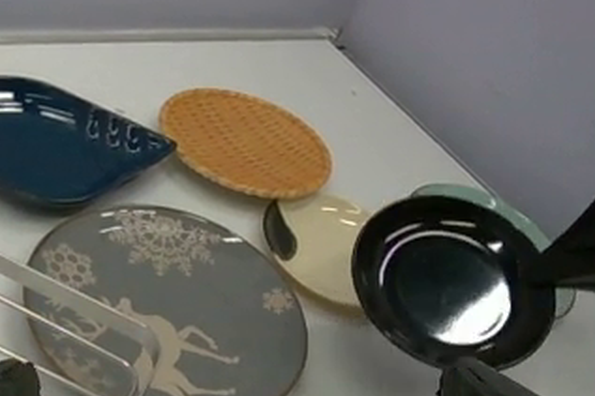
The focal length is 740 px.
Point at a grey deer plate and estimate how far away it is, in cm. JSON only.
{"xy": [222, 314], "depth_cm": 56.6}
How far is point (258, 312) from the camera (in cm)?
57.6
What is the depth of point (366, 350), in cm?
60.9
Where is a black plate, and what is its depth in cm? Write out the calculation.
Location: (440, 259)
Endpoints: (355, 281), (526, 281)
Span in the image = 526 - 355 = 171 px
True span ≈ 12.3 cm
Depth = focal length * true span / span in the image = 740 * 12.3 / 171 = 53.2 cm
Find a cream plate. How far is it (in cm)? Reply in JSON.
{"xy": [310, 231], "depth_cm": 69.4}
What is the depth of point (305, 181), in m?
0.721
